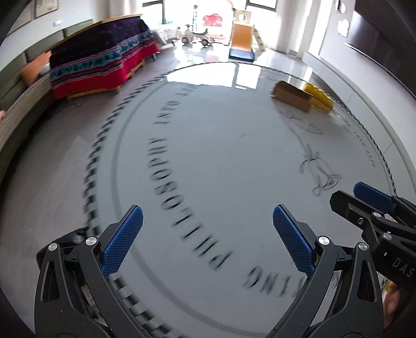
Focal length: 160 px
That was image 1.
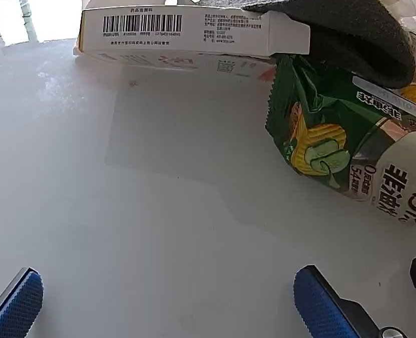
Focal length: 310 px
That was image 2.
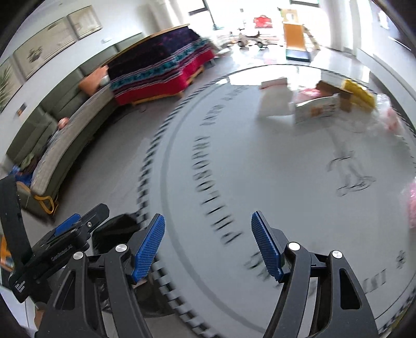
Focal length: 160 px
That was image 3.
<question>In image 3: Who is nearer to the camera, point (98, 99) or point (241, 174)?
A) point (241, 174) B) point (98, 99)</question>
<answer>A) point (241, 174)</answer>
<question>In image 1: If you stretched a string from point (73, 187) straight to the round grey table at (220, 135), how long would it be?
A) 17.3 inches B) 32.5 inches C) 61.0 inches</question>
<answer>B) 32.5 inches</answer>
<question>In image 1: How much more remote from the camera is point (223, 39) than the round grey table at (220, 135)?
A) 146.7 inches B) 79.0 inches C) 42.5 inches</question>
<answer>B) 79.0 inches</answer>
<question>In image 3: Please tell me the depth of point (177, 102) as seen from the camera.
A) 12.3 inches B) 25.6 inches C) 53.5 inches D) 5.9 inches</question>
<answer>C) 53.5 inches</answer>
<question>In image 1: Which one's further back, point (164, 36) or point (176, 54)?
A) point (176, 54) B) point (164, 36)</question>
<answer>A) point (176, 54)</answer>
